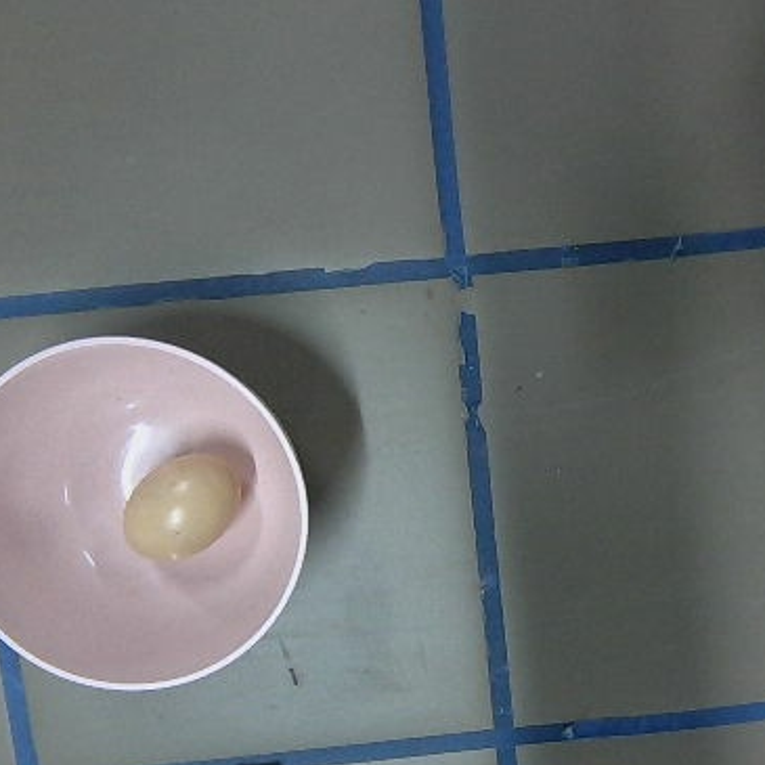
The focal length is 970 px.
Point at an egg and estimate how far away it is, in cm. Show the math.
Position in the image: (181, 508)
Endpoints: (128, 543), (233, 473)
Apparent size = sqrt((233 - 128)**2 + (543 - 473)**2) = 126 px
True size ~ 5.5 cm
Depth = focal length * true size / apparent size = 970 * 5.5 / 126 = 42.3 cm
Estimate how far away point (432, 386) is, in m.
0.466
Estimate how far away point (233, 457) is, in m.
0.459
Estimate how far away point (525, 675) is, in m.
0.489
